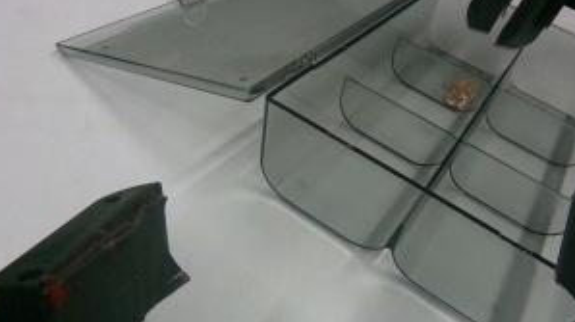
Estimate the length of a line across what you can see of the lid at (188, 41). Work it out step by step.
Real size ≈ 14.9 cm
Edges: (75, 56), (383, 17)
Apparent size = √((383 - 75)² + (56 - 17)²) = 310 px
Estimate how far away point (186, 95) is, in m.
0.203
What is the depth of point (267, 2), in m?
0.279
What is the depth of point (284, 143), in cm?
15.0
